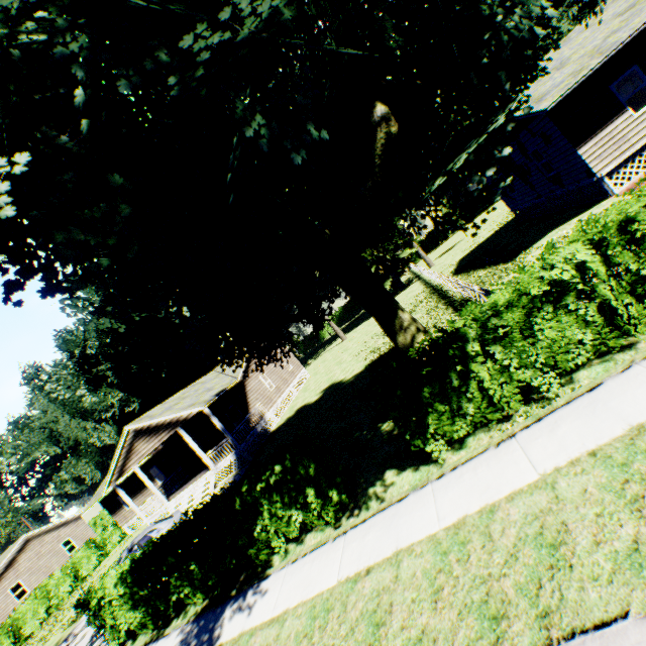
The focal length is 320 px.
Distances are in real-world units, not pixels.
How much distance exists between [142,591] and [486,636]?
10318mm

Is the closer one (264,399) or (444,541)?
(444,541)

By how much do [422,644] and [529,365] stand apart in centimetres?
467

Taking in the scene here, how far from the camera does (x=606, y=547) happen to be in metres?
3.47

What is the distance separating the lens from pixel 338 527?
295 inches

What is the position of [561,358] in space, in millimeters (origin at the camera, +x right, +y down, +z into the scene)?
(4319, 648, 5844)

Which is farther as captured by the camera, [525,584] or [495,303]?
[495,303]

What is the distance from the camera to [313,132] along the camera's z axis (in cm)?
308

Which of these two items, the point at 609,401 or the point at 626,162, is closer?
the point at 609,401

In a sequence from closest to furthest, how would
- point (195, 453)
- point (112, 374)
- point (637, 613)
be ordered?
point (637, 613), point (195, 453), point (112, 374)

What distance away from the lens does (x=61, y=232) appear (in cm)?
353

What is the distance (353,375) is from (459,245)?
2453 cm

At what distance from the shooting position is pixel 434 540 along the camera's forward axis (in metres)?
5.12

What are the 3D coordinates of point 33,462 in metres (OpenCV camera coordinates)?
(-65.13, 31.49, 72.75)

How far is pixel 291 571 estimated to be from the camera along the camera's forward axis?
282 inches

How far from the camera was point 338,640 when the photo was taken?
4.85 meters

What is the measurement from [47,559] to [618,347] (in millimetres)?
50071

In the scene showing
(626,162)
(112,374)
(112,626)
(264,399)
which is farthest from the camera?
(112,374)

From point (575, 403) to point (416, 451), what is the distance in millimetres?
3171

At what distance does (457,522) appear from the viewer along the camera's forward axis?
5.10m

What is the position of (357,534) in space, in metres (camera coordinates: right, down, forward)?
(0.71, 4.33, 6.61)

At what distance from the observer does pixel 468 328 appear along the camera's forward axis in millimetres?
6270

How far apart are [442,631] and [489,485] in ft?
7.08
